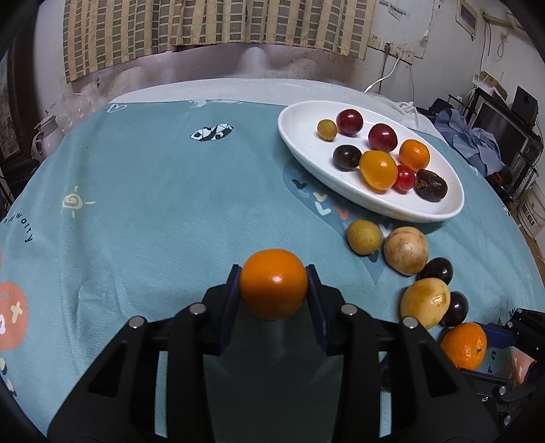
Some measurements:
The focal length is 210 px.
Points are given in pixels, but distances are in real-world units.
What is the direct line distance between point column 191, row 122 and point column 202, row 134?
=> 1.8 inches
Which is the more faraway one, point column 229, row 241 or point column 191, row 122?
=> point column 191, row 122
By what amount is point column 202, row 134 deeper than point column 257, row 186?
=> 2.1 inches
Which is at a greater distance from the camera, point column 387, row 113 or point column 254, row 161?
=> point column 387, row 113
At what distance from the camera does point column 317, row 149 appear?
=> 9.3 inches
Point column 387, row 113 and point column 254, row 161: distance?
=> 15.3 inches
